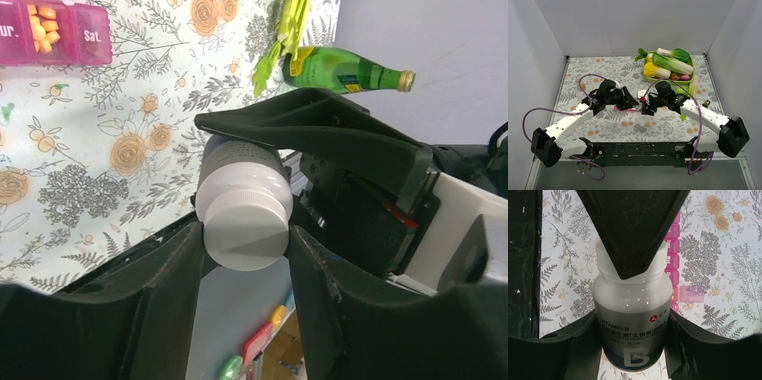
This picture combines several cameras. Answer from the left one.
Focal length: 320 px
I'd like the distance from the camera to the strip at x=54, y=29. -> 21.5 centimeters
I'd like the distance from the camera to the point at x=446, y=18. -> 54.7 centimeters
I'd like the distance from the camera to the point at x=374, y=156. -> 14.0 centimeters
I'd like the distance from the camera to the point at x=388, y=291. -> 7.0 centimeters
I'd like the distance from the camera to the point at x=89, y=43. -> 22.6 centimeters
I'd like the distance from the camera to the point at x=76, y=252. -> 29.6 centimeters
